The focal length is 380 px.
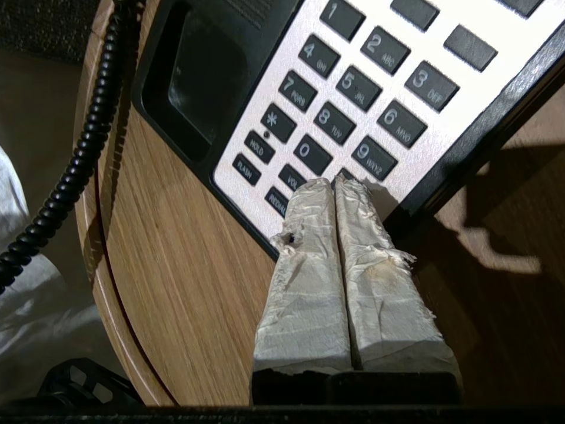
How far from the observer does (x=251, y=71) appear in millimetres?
161

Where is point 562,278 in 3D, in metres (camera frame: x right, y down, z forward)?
(0.109, 0.026, 0.141)

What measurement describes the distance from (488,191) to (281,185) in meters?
0.086

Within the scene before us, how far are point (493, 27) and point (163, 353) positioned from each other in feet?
0.886

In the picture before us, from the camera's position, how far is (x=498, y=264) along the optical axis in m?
0.153

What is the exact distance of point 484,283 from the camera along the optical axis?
15.7cm

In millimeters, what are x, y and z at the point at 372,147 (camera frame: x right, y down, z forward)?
(32, -23, 133)

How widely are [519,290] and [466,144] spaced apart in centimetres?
7.4

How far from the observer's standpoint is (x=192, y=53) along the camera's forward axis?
19.5 centimetres

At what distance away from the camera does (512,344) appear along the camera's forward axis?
0.504 ft

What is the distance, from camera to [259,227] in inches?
6.85

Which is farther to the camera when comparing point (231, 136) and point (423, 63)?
point (231, 136)

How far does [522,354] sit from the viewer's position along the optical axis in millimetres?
152

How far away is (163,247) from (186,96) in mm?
106

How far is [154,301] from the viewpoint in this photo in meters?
0.273

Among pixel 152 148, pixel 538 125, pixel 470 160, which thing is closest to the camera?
pixel 470 160

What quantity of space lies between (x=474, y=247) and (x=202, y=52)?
0.158m

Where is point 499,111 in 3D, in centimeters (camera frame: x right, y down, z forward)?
(6.5, -3.0, 11.0)

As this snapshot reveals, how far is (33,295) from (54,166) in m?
0.155

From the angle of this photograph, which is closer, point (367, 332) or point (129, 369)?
point (367, 332)

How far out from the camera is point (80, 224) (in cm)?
29.5

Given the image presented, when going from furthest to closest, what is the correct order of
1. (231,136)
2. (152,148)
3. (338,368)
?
(152,148), (231,136), (338,368)
